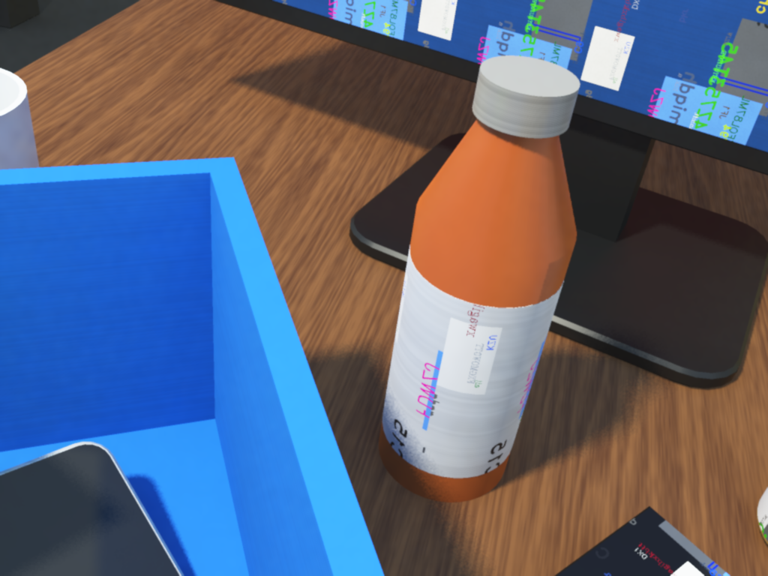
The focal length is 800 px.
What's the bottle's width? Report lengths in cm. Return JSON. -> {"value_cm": 5.2}
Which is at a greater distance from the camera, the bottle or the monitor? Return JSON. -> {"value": "monitor"}
